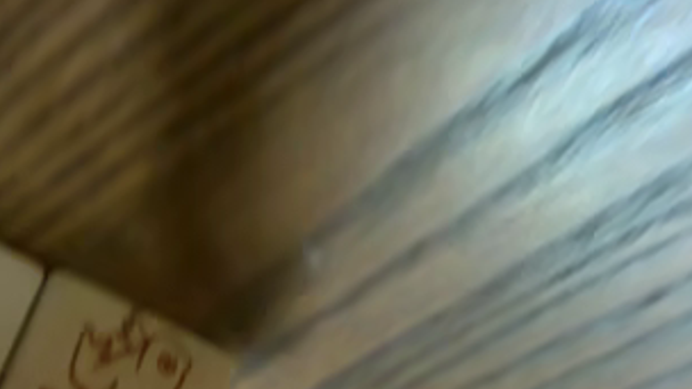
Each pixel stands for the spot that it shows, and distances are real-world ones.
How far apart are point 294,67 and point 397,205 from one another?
2.1cm

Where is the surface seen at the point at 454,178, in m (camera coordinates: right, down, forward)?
(0.012, -0.002, 0.084)

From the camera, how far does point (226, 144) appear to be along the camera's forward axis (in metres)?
0.082

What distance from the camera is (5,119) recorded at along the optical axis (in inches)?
3.17

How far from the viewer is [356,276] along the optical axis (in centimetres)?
9.4

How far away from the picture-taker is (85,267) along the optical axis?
0.310 feet

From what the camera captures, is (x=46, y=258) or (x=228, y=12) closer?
(x=228, y=12)

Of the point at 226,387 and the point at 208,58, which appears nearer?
the point at 208,58

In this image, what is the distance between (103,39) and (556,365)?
7.3 centimetres

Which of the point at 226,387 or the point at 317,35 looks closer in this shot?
the point at 317,35

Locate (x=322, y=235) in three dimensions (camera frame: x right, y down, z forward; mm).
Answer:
(-3, 5, 90)

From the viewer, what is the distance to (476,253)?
91 millimetres

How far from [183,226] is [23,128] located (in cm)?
2.1

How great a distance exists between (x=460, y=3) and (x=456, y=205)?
0.024 m

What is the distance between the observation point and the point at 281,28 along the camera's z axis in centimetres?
7.3

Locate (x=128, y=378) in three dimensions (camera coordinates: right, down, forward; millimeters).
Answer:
(-28, 23, 91)

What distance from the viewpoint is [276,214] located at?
3.47 inches

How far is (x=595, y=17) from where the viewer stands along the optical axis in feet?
0.234

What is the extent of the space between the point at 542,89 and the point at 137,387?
0.060 meters

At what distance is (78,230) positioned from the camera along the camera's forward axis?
0.298 feet

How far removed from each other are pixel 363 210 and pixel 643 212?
0.032 m
